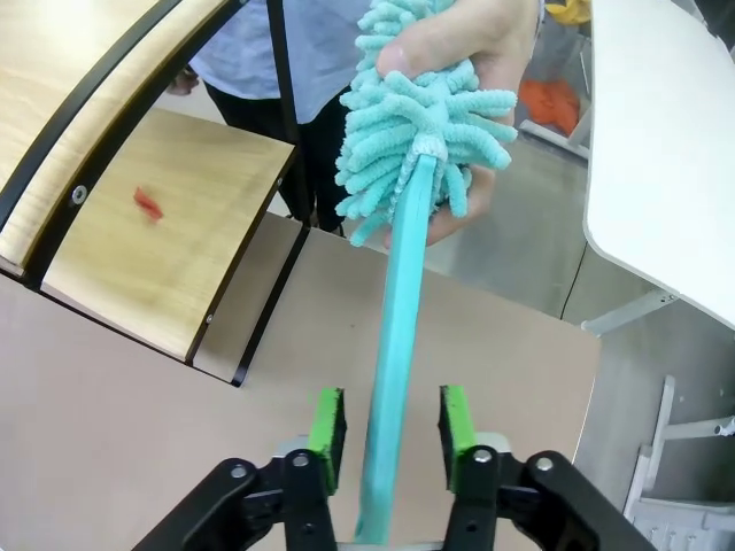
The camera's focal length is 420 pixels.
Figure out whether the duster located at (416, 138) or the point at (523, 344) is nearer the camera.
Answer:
duster located at (416, 138)
